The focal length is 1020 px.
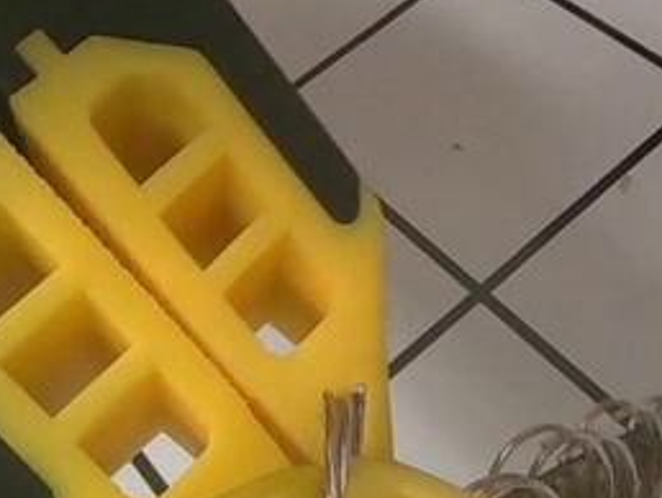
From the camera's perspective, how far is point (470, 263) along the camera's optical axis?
29.4cm

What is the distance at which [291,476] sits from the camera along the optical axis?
8.8 centimetres

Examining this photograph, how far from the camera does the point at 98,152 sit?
0.10 meters

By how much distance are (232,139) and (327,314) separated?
22 millimetres

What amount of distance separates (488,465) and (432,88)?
127 millimetres

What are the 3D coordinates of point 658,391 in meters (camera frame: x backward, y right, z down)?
(-0.266, 0.084, 0.036)

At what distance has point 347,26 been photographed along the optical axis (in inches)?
13.86

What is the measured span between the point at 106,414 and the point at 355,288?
3.0 centimetres

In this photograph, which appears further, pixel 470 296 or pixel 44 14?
pixel 470 296

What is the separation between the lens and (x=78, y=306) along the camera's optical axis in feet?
0.34

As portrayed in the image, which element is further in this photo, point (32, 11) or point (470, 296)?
point (470, 296)

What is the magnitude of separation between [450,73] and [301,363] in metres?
0.24

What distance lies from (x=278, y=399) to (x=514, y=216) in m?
0.20

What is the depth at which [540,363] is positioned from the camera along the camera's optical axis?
27.5 cm

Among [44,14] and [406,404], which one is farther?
[406,404]

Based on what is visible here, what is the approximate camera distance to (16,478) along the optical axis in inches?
3.87

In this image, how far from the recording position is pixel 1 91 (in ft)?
0.33

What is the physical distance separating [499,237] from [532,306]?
2.4 centimetres

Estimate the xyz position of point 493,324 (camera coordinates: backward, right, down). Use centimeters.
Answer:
(-28.3, 4.5, 2.0)

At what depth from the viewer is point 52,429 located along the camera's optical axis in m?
0.10

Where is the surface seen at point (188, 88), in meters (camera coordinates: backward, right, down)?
(-0.108, -0.015, -0.017)
